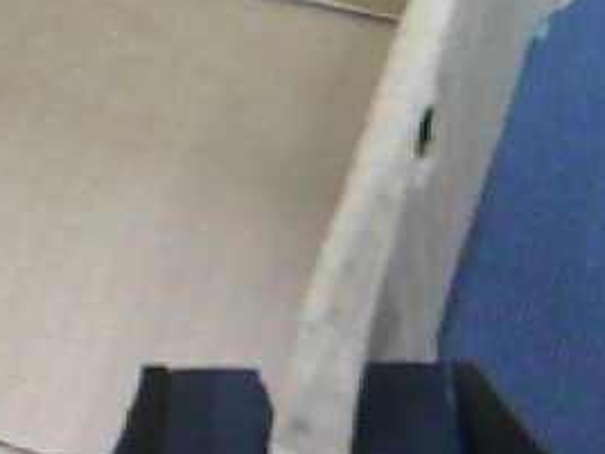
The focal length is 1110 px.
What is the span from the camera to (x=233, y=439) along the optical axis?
9.8 cm

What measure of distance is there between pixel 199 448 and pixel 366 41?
251 mm

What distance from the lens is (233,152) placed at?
1.042 ft

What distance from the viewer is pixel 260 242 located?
30.7cm

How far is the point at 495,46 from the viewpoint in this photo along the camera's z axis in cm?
21.0

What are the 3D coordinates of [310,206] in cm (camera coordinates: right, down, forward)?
(0.2, -0.6, 31.3)

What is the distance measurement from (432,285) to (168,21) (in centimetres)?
16.7

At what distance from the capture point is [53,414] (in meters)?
0.292

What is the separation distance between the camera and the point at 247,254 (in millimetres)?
306

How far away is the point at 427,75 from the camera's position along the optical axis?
109 mm

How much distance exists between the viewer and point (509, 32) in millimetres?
242

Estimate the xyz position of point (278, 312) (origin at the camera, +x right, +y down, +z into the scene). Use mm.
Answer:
(-6, 23, 302)

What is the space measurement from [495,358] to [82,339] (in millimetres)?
126

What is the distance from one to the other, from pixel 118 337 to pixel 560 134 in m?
0.161

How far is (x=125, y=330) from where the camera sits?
29.8 cm

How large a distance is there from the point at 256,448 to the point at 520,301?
0.267m

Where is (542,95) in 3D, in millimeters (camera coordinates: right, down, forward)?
(78, -43, 361)
